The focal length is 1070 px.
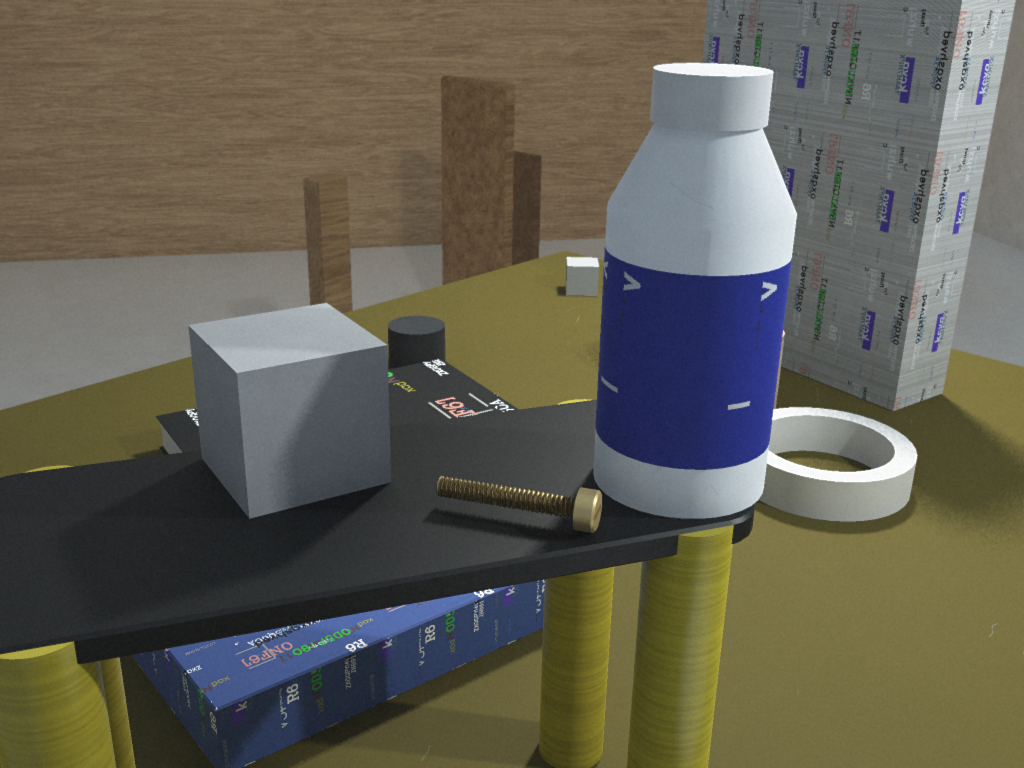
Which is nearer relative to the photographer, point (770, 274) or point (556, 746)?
point (770, 274)

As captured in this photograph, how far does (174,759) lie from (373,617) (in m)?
0.091

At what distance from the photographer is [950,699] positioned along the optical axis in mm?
444

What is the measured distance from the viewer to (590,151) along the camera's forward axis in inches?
162.40

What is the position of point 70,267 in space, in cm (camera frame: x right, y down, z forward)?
(-155.0, -40.9, 376.2)

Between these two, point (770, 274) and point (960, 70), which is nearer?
point (770, 274)

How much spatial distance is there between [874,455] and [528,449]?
37.2cm

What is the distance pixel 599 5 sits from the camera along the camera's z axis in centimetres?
392.5

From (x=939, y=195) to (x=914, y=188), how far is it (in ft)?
0.052

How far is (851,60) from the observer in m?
0.689

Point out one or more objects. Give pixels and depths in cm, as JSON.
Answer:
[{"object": "cube", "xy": [291, 406], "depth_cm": 28.4}, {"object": "cap", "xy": [415, 340], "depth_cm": 75.4}]

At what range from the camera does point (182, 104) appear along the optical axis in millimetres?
3738

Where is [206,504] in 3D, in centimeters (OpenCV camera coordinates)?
(-8.4, 3.3, 29.5)

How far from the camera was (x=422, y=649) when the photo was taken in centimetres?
44.0

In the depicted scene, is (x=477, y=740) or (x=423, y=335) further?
(x=423, y=335)

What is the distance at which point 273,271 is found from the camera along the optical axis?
3.761 metres

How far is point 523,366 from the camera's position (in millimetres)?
785

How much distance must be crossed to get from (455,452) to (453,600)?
5.52 inches
